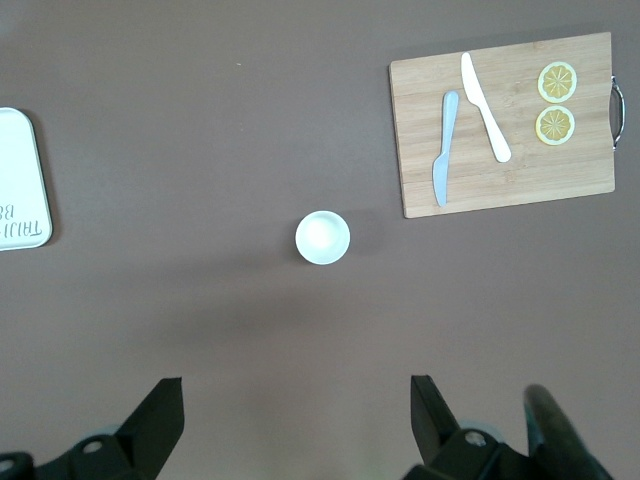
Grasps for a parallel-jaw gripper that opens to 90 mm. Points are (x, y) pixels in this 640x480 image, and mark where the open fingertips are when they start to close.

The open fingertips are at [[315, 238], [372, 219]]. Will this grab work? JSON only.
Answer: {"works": false, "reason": "slips"}

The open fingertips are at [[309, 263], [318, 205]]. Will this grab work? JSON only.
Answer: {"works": true}

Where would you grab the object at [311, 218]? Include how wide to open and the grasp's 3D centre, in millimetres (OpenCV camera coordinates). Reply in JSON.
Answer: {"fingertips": [[293, 235], [352, 235]], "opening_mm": 90, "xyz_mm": [1, -9, 591]}

